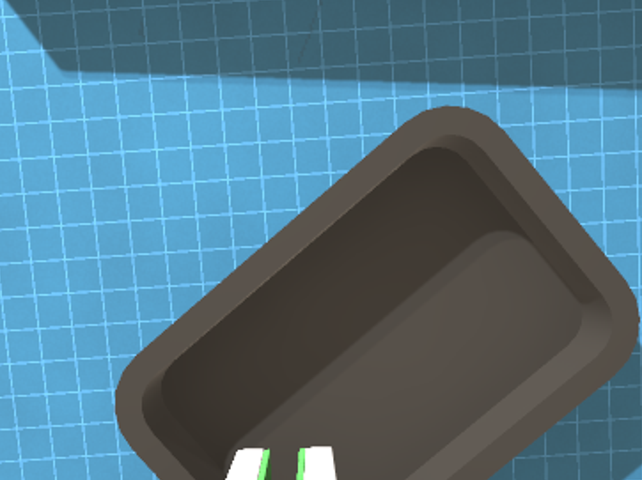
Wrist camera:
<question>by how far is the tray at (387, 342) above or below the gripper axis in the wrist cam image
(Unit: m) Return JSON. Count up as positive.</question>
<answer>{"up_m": 0.030}</answer>
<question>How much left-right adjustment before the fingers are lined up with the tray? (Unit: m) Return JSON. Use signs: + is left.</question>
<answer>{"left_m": -0.025}</answer>
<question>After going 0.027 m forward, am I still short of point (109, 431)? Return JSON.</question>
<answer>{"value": false}</answer>
